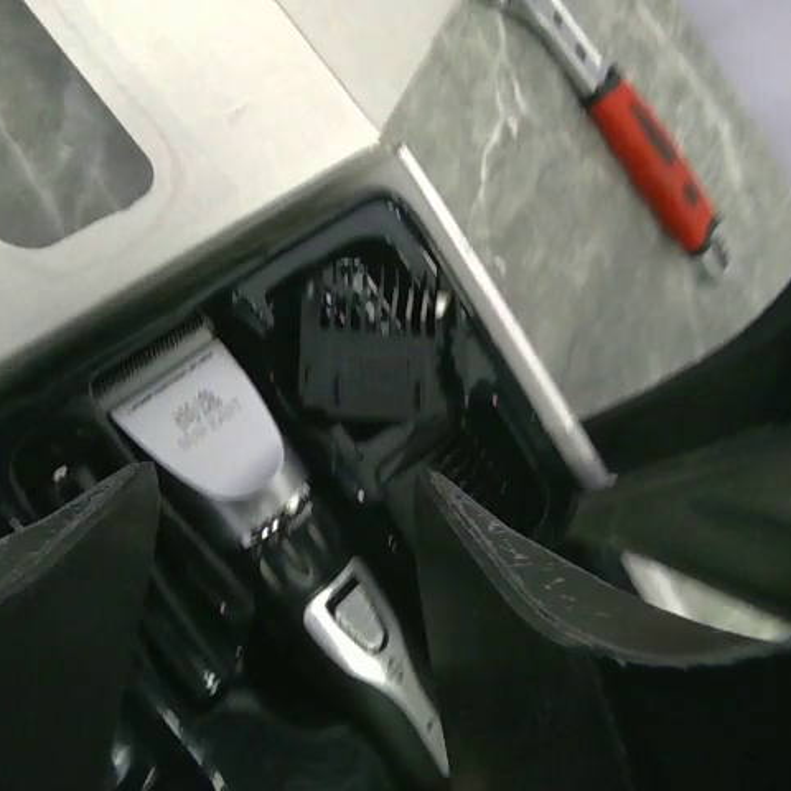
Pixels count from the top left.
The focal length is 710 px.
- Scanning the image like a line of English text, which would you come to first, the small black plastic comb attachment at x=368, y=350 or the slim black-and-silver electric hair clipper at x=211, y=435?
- the slim black-and-silver electric hair clipper
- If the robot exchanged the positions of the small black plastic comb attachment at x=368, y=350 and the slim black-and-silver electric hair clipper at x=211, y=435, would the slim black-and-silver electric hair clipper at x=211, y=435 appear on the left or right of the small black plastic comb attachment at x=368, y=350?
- right
